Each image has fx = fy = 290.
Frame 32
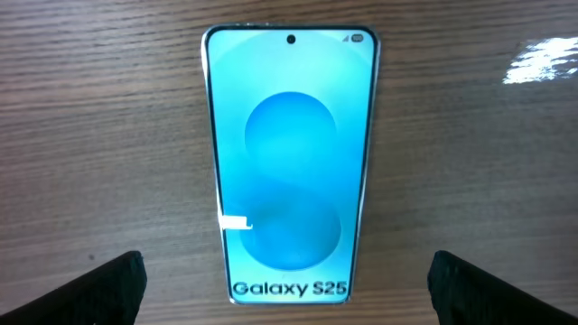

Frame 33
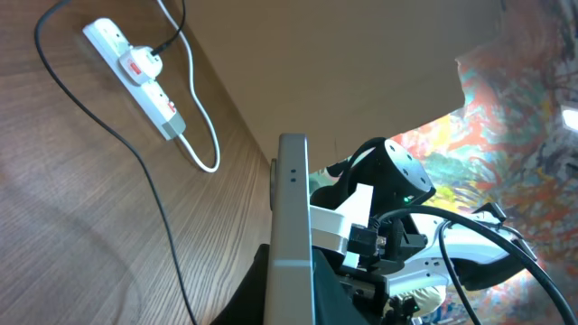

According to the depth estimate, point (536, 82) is 2.325 m from the camera.
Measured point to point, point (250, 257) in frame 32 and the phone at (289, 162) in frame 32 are 0.061 m apart.
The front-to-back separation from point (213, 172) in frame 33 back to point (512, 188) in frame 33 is 2.035 m.
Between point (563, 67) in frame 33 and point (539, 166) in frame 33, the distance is 0.844 m.
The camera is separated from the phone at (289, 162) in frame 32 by 0.142 m.
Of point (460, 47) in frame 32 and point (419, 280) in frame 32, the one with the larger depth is point (419, 280) in frame 32.
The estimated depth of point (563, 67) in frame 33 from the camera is 2.291 m.
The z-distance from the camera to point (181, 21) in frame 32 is 0.118 m.
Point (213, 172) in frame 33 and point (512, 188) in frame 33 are 2.999 m apart.
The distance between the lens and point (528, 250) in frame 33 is 0.376 m.
